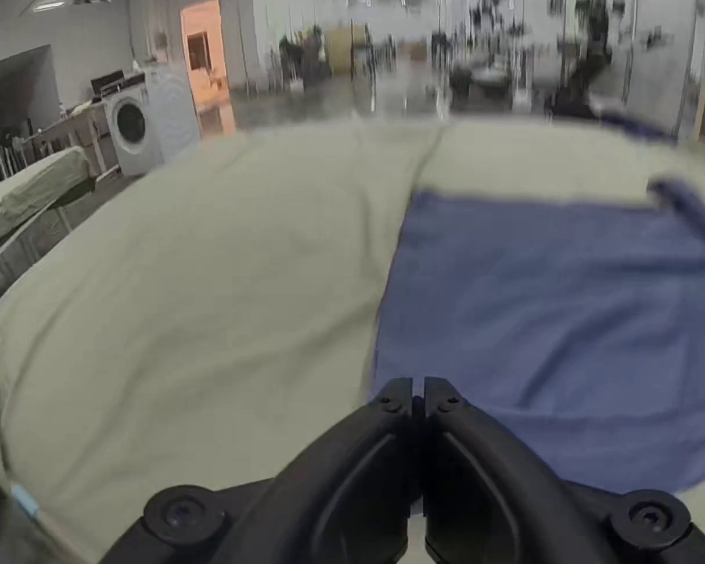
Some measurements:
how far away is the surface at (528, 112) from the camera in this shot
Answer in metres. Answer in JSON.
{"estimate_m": 2.84}
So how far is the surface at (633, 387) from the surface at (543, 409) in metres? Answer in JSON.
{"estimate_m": 0.08}
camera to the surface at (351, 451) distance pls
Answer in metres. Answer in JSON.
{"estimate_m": 0.08}
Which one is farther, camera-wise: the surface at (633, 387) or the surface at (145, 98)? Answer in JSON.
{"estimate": "surface at (145, 98)"}
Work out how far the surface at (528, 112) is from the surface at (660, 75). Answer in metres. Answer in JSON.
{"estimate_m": 1.50}
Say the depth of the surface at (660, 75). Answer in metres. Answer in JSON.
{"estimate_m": 1.62}
